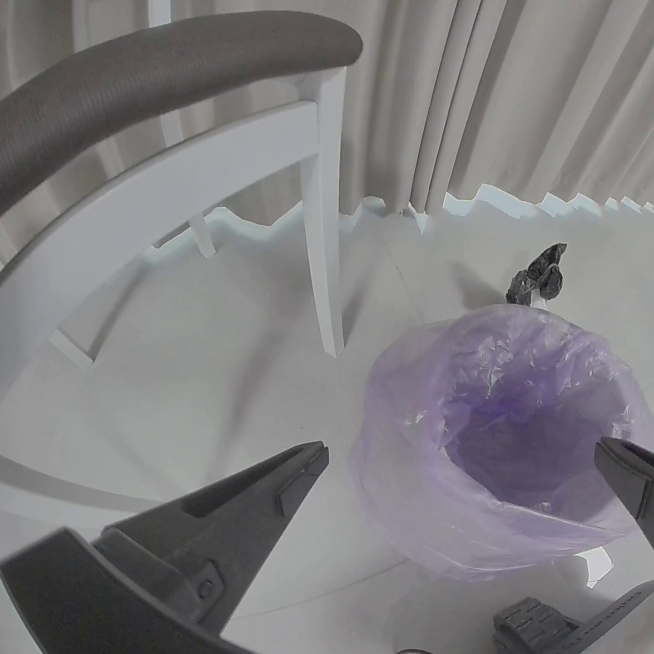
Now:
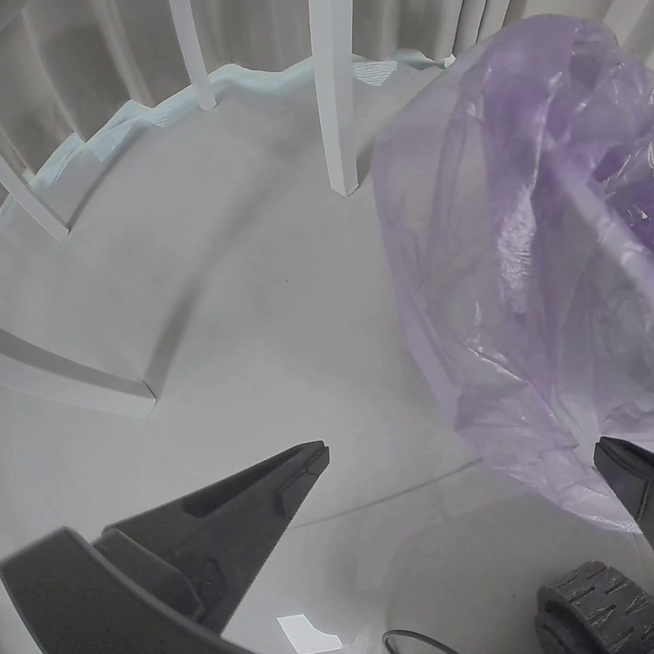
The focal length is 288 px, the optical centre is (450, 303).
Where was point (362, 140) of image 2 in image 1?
[342, 300]
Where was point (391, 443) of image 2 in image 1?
[385, 534]
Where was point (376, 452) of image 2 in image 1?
[376, 541]
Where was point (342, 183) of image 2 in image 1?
[332, 345]
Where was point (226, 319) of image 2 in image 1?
[259, 456]
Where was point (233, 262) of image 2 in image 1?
[257, 411]
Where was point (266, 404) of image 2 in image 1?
[298, 515]
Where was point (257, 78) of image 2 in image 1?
[247, 223]
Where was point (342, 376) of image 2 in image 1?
[348, 493]
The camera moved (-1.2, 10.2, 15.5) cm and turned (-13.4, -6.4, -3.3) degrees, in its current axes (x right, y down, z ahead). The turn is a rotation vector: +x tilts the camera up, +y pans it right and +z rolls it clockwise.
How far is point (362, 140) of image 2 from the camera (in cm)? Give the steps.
In image 1: (342, 300)
Lens distortion: too large to triangulate
Depth by eye ≈ 38.7 cm
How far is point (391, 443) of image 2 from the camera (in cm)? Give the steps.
In image 1: (385, 534)
Lens distortion: too large to triangulate
Depth by eye ≈ 23.8 cm
